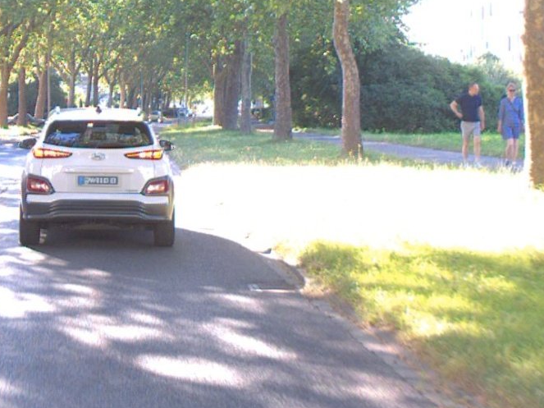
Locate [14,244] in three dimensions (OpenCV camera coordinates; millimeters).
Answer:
(-3017, 463, 15418)

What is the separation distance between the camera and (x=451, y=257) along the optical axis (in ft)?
39.9

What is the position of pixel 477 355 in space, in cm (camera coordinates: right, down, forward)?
(117, 82, 793)

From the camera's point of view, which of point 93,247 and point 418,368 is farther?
point 93,247

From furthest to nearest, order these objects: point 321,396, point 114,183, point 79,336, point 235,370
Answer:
point 114,183
point 79,336
point 235,370
point 321,396

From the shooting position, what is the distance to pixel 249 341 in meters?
9.20

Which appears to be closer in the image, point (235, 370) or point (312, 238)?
point (235, 370)

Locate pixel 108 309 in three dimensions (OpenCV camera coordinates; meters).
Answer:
(-1.28, 0.79, 10.44)

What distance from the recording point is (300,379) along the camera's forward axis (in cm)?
779

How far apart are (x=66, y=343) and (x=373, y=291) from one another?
285 centimetres

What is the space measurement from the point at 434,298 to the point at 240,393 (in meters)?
3.08

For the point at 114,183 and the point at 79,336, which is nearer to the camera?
the point at 79,336

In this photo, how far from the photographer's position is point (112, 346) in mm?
8680

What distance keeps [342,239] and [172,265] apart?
190 centimetres

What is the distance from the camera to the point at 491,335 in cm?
836

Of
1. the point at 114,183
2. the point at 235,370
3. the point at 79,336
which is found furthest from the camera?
the point at 114,183

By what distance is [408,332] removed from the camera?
9075 mm

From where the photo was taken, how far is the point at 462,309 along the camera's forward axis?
31.1 ft

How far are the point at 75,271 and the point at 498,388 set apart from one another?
6.28 metres

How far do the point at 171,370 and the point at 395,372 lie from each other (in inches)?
51.7

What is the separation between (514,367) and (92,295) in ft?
14.8

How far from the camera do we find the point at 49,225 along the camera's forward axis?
14.5m

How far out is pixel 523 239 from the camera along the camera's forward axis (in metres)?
14.1
